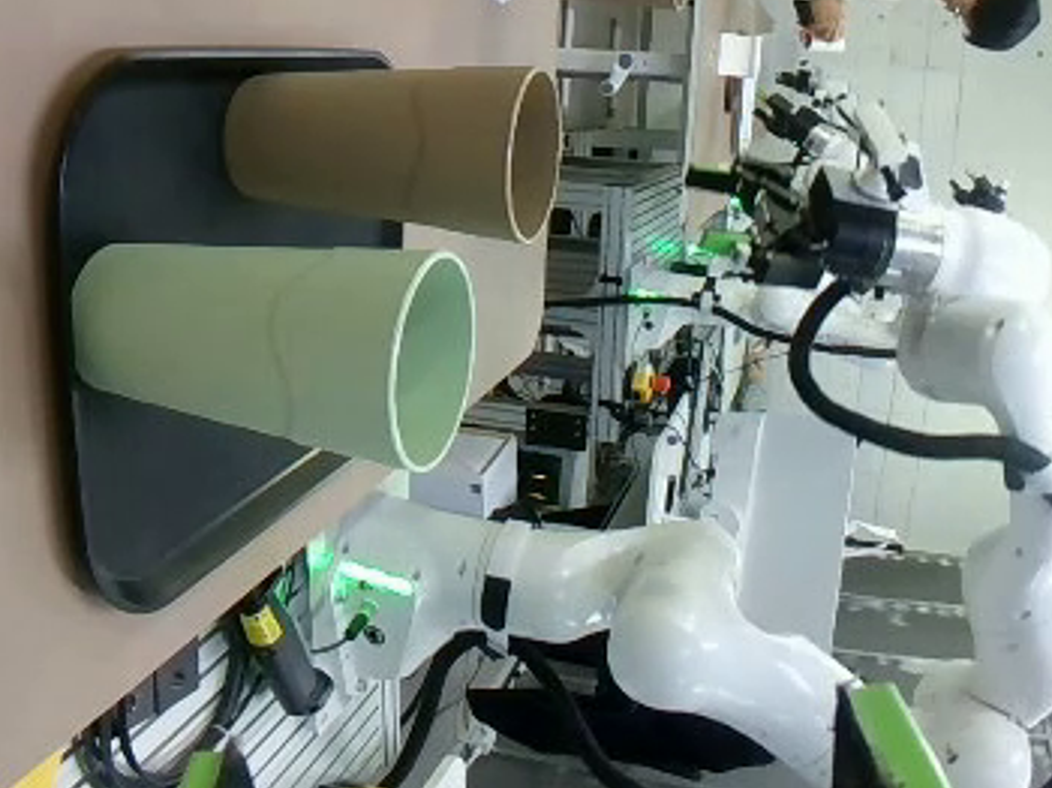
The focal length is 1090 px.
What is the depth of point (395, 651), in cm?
104.3
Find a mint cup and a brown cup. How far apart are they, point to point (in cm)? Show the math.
Mint cup: pixel (338, 350), depth ≈ 37.9 cm
Brown cup: pixel (443, 148), depth ≈ 47.8 cm
Difference across the image ≈ 9.2 cm
Depth difference = 47.8 - 37.9 = 9.9 cm
Straight-line distance = √(difference across the image² + depth difference²) = √(9.2² + 9.9²) = 13.5 cm
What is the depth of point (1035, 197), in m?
4.64
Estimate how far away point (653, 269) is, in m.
2.72
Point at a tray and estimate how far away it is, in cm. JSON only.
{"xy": [169, 488], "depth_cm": 52.0}
